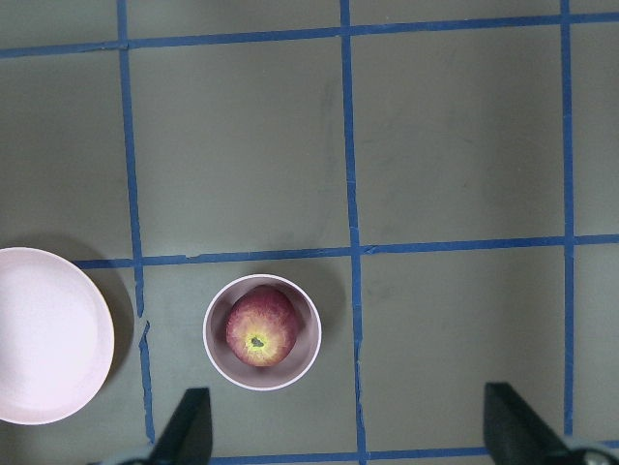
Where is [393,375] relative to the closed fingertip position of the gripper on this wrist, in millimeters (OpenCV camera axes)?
(81, 101, 346)

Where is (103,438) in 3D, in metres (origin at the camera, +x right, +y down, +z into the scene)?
(-0.238, 0.235, 0.516)

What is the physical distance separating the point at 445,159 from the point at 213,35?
0.935 ft

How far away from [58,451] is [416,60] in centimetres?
59.9

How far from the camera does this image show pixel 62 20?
0.487 m

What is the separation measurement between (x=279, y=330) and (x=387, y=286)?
0.137 metres

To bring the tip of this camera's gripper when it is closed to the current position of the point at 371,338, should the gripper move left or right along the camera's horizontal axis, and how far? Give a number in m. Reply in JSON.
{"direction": "right", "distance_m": 0.057}

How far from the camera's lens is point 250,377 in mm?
470

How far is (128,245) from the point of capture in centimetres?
50.1

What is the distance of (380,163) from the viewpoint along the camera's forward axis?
1.610 feet

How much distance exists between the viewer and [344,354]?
0.507 m

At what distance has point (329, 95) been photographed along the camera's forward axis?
48.7 cm

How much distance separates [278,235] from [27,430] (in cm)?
36.9

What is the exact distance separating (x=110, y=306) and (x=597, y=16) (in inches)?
24.27

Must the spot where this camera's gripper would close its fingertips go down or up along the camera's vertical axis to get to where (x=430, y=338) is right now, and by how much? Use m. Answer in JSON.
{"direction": "down", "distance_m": 0.059}

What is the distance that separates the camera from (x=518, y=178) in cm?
48.9

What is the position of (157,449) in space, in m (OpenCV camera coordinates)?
(-0.039, 0.054, 0.113)

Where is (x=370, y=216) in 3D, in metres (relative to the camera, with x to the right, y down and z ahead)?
(0.066, -0.019, 0.495)

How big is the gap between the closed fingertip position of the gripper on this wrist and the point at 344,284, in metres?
0.342

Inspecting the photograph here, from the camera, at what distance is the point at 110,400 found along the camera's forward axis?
51.3 cm

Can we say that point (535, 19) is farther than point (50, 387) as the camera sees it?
No

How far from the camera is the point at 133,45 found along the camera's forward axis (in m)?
0.487

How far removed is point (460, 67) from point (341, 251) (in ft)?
0.774
